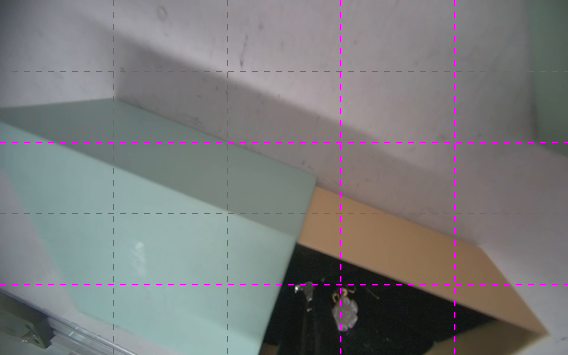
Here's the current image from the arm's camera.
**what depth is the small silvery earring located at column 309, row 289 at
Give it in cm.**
About 8.4 cm from the camera.

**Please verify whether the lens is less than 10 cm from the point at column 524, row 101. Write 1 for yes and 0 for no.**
1

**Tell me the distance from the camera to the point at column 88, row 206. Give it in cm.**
Maybe 6.4 cm.

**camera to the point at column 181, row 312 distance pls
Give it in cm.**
Close to 8.1 cm.

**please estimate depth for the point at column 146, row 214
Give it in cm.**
Close to 6.0 cm.

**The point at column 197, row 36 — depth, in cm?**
Close to 6.7 cm.

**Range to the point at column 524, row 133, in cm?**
Close to 6.1 cm.

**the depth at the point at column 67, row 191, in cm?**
Around 6.2 cm.

